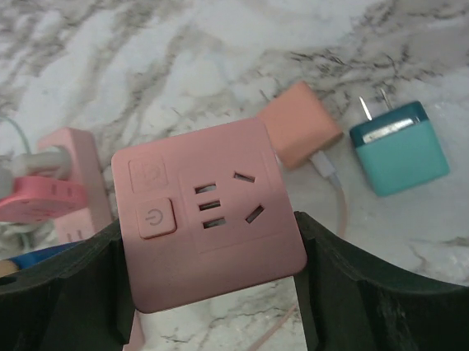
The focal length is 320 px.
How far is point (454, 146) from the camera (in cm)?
19.1
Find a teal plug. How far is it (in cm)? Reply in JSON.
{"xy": [397, 147], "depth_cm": 17.8}
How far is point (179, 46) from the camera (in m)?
0.262
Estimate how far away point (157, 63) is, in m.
0.270
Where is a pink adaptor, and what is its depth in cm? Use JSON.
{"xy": [208, 225], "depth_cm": 11.3}
